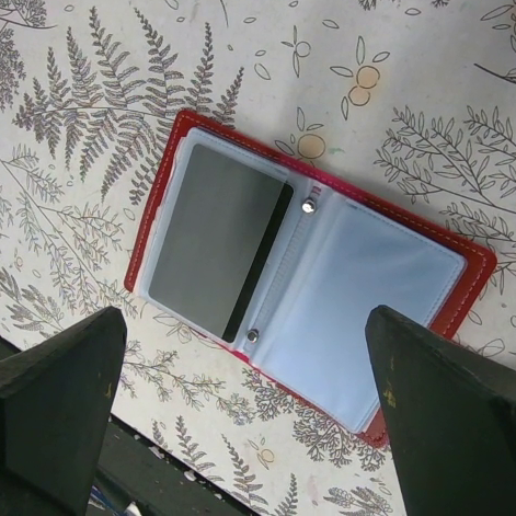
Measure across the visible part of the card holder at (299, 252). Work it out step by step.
Actual size ≈ 9.9 cm
Opposite edges: (252, 365), (341, 180)
Apparent size = √((341 − 252)² + (365 − 180)²) = 205 px
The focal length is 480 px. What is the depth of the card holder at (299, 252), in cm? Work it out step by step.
Distance from the camera = focal length × actual size / apparent size = 480 × 9.9 / 205 = 23.2 cm
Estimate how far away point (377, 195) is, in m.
0.203
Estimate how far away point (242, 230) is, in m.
0.223
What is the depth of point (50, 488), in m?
0.094
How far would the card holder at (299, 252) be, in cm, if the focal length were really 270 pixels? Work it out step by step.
Distance from the camera = focal length × actual size / apparent size = 270 × 9.9 / 205 = 13.0 cm
